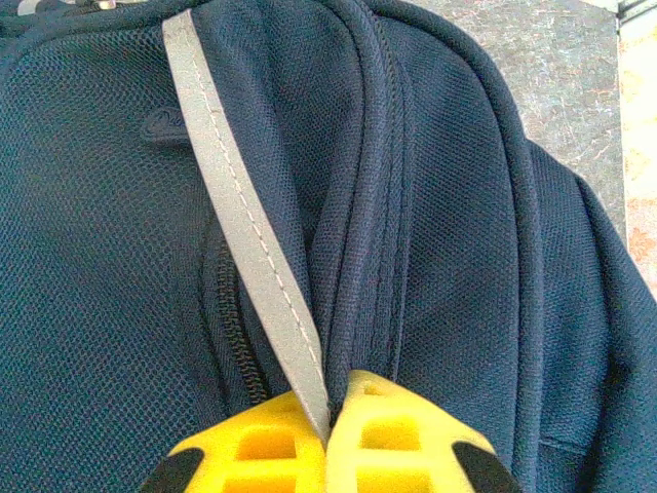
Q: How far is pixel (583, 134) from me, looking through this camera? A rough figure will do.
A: Estimated at 617 mm.
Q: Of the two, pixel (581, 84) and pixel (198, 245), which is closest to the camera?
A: Pixel (198, 245), I think.
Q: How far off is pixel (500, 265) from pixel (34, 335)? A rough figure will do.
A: I get 122 mm.
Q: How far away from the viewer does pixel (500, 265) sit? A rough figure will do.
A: Somewhere near 102 mm.
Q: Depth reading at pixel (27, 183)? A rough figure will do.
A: Roughly 110 mm from the viewpoint.
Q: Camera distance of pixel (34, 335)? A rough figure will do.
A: 105 mm.
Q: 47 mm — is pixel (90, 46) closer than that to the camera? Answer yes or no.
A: No
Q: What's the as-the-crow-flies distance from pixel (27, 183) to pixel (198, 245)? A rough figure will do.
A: approx 55 mm
